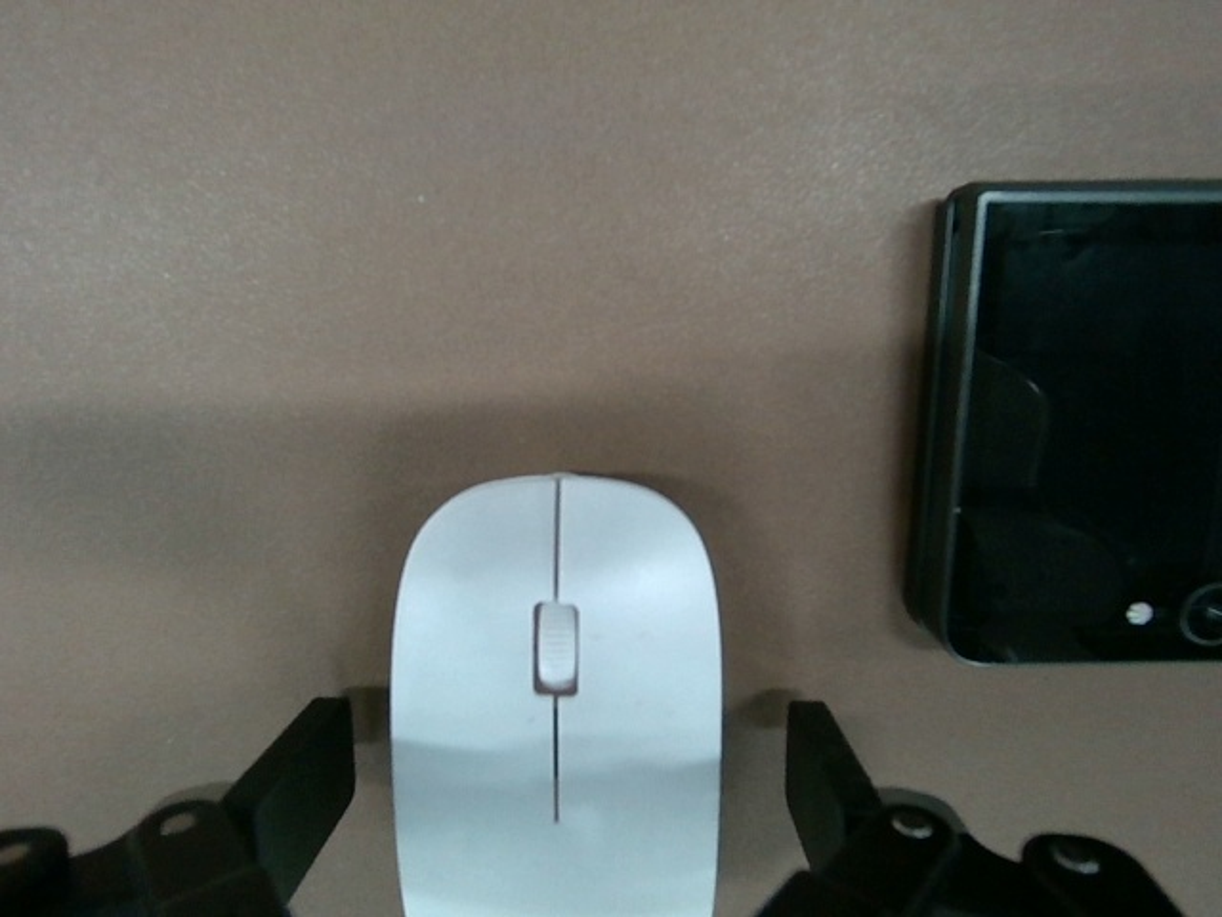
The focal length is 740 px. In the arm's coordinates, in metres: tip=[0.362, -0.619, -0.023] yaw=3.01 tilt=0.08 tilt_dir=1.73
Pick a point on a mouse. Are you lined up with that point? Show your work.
Mouse: pixel (558, 640)
Spot straight below the gripper: (570, 746)
Gap right in the image: about 0.001 m
Gap up in the image: about 0.040 m
Image right, in the arm's axes = (cos(yaw), sin(yaw)) = (cos(3.01), sin(3.01)) = (-0.991, 0.131)
Image up, in the arm's axes = (-sin(yaw), cos(yaw)) = (-0.131, -0.991)
Move = gap right * image right + gap up * image up = 0.001 * (-0.991, 0.131) + 0.040 * (-0.131, -0.991) = (-0.006, -0.040) m
Target = tip + move = (0.362, -0.619) + (-0.006, -0.040) = (0.356, -0.659) m
Distance to move = sqrt((-0.006)^2 + (-0.040)^2) = 0.040 m
Lined up (within 0.02 m)? 0.040 >= 0.02, so no
